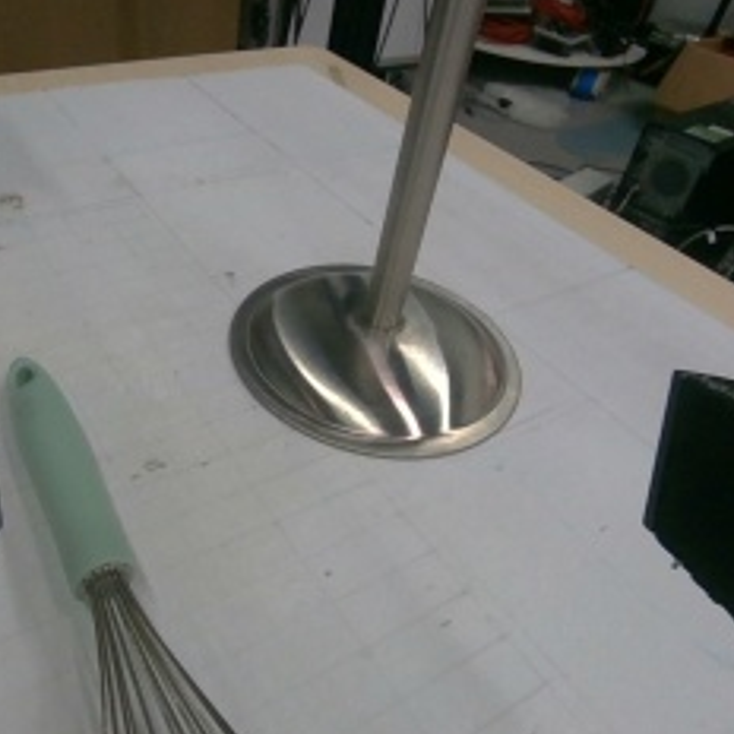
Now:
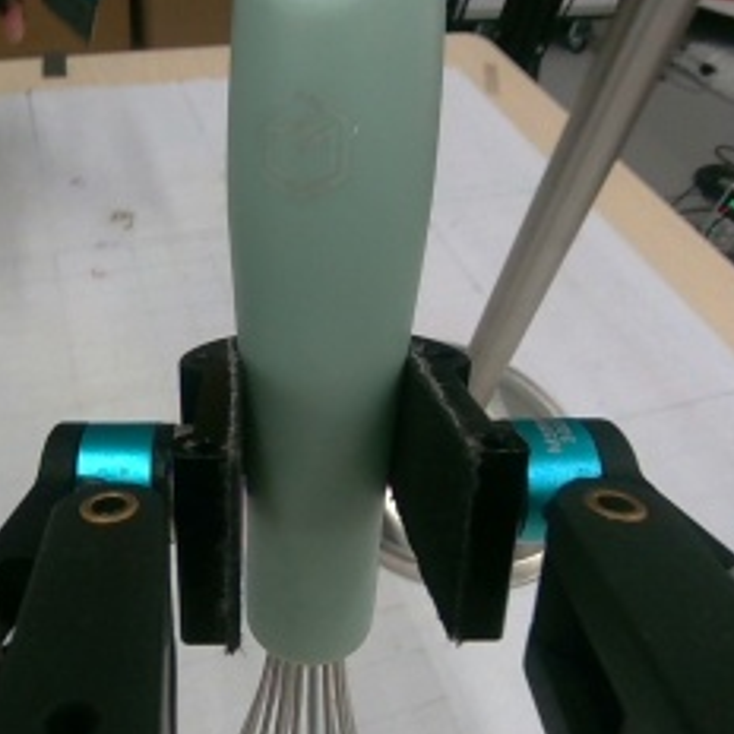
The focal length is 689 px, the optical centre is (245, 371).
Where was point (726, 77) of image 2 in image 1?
[520, 108]
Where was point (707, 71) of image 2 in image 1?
[504, 104]
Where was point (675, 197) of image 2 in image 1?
hidden
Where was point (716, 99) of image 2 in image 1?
[517, 126]
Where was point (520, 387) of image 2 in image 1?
[430, 290]
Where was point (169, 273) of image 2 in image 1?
[69, 240]
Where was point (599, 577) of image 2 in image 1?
on the gripper
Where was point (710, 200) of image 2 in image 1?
hidden
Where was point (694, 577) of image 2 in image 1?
on the gripper
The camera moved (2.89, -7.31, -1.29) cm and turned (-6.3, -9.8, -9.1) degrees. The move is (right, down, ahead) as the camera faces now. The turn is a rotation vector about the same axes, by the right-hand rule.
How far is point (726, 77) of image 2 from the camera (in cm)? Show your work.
In image 1: (520, 108)
Lens distortion: small
With the camera's turn undone = (520, 108) rotated by (6.3, 9.8, 9.1) degrees = (739, 51)
Parallax in y = 51 - 77 = -26 px
Pixels from centre = 51 - 371 = -320 px
Depth = (focal length × move down - pixels from centre × move ahead) / parallax = (689 × (-7.31) - (-320) × (-1.29)) / (-26) = (-5036.59 - 412.8) / (-26) = -5449.39 / (-26) = 209.6 cm
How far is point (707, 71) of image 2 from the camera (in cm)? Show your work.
In image 1: (504, 104)
Lens distortion: small
With the camera's turn undone = (504, 104) rotated by (6.3, 9.8, 9.1) degrees = (720, 45)
Parallax in y = 45 - 71 = -26 px
Pixels from centre = 45 - 371 = -326 px
Depth = (focal length × move down - pixels from centre × move ahead) / parallax = (689 × (-7.31) - (-326) × (-1.29)) / (-26) = (-5036.59 - 420.54) / (-26) = -5457.13 / (-26) = 209.9 cm
